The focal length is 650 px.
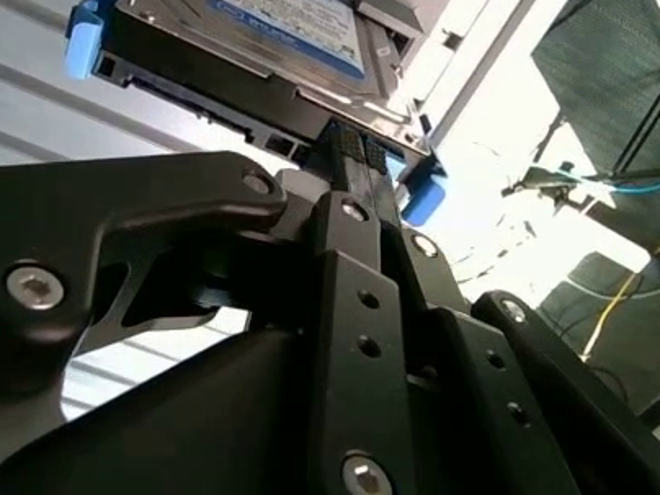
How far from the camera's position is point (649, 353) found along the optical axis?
161.2cm

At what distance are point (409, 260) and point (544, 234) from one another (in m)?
1.360

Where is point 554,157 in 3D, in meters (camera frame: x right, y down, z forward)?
(0.454, -0.183, 1.315)

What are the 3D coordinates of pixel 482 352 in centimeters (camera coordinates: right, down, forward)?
(2.3, 1.5, 9.8)

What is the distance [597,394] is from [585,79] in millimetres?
1246

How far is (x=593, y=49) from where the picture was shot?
46.83 inches

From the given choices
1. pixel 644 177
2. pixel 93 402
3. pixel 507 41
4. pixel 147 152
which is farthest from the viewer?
pixel 644 177

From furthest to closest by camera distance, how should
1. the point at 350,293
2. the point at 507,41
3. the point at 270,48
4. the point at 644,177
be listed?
the point at 644,177 → the point at 507,41 → the point at 270,48 → the point at 350,293

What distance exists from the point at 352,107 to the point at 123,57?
0.068m

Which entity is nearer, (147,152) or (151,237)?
(151,237)

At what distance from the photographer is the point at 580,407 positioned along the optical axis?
0.105m

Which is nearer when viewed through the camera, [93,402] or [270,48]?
[270,48]

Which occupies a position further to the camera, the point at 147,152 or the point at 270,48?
the point at 147,152

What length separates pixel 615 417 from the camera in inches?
4.05

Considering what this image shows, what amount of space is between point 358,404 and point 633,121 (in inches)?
53.65

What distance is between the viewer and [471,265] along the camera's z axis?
1.462 m

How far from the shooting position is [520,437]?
84 millimetres

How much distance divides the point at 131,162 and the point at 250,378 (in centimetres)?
4.2

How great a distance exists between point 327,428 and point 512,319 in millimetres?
58

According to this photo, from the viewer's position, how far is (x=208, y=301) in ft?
0.362

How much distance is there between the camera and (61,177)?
3.54 inches

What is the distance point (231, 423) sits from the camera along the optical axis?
7.4 cm

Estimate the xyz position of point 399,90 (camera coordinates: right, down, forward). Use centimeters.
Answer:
(2.5, -5.6, 22.8)
